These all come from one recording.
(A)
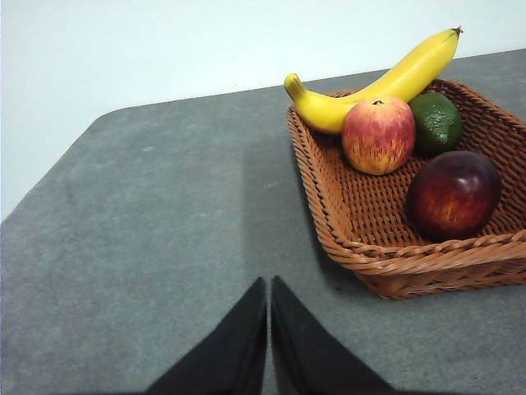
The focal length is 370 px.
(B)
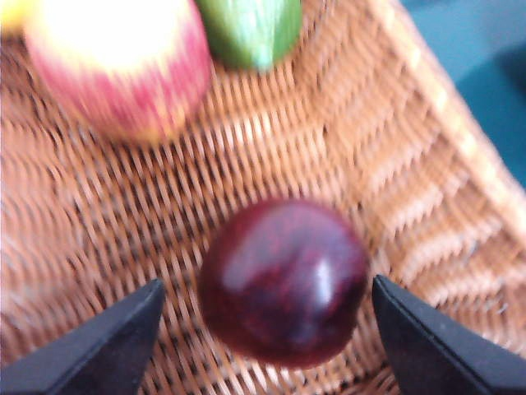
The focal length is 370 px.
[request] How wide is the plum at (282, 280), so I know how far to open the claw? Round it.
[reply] 6 centimetres.
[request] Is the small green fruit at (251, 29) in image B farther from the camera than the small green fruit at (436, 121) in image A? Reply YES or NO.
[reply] NO.
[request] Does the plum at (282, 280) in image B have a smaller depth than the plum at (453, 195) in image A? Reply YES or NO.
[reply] YES.
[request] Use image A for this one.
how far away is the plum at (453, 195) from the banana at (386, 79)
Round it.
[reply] 20 centimetres.
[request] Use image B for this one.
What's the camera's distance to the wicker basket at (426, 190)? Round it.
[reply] 16 centimetres.
